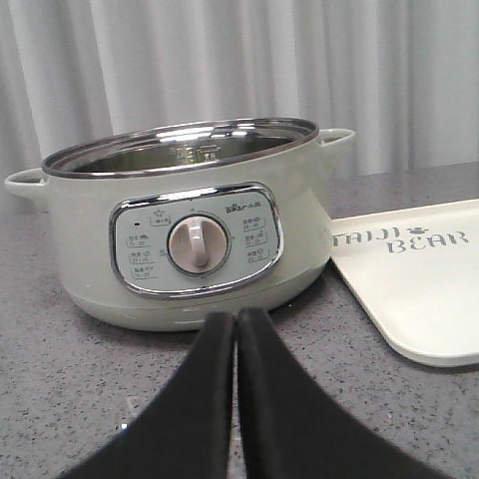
(1) From the jaws, how far left or right is the pot @ (182,222), in mm?
Solution: 29 left
(2) Is the tray @ (457,281) on the gripper's right or left side?
Solution: right
(3) What is the distance between the camera and the tray @ (457,281), in mm? Number only.
Solution: 393
(4) Compute the distance along the gripper's forward axis from the finger tips to the pot @ (182,222). (Unit: mm) Number only.
Solution: 197
